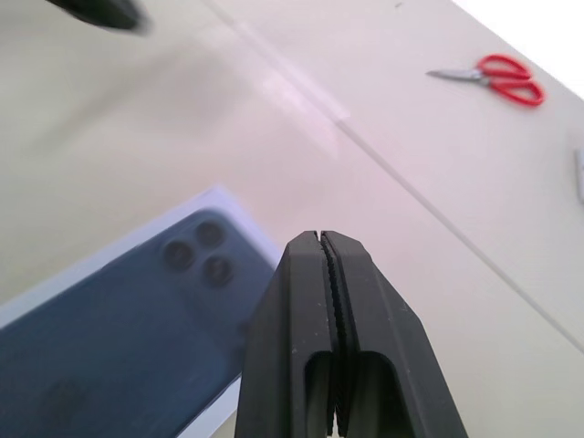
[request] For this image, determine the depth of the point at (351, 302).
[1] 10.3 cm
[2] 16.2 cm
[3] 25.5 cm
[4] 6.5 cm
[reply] [4] 6.5 cm
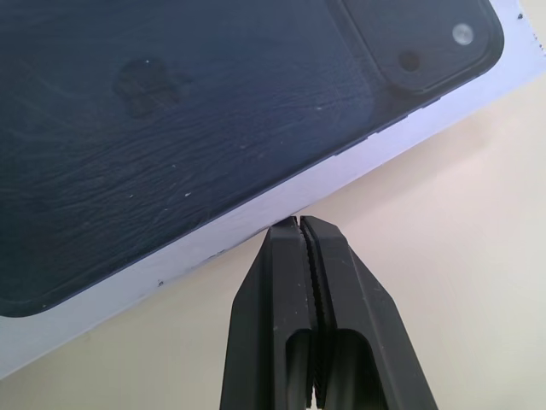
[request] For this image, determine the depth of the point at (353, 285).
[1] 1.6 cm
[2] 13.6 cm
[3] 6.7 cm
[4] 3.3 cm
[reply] [3] 6.7 cm
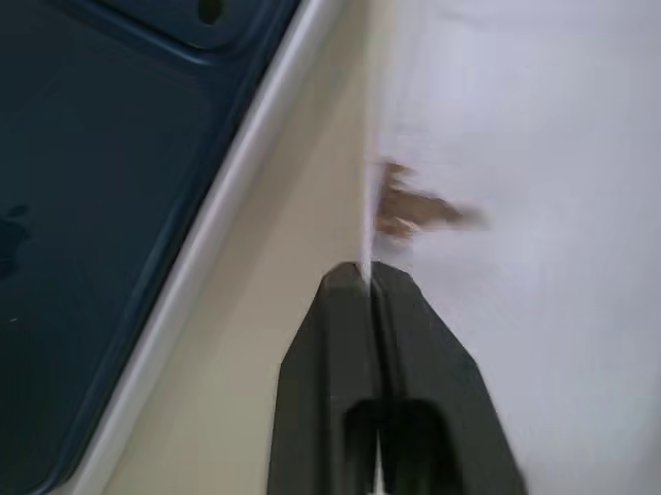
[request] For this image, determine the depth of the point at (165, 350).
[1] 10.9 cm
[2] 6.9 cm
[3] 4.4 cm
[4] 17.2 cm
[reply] [1] 10.9 cm
